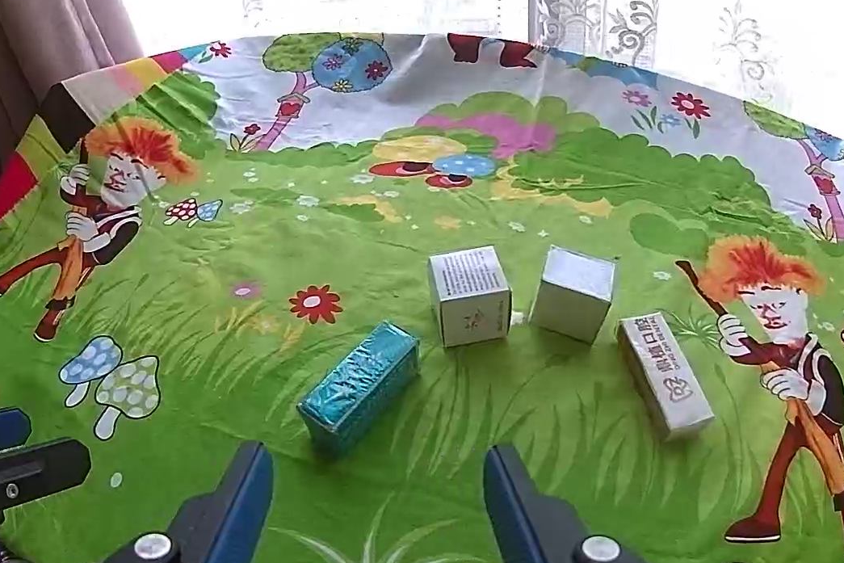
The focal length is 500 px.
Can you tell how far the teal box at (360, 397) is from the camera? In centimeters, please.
24.5 cm
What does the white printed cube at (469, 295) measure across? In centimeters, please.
4.3 cm
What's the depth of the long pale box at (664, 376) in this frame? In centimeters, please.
24.5 cm
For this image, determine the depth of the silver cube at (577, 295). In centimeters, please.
26.5 cm
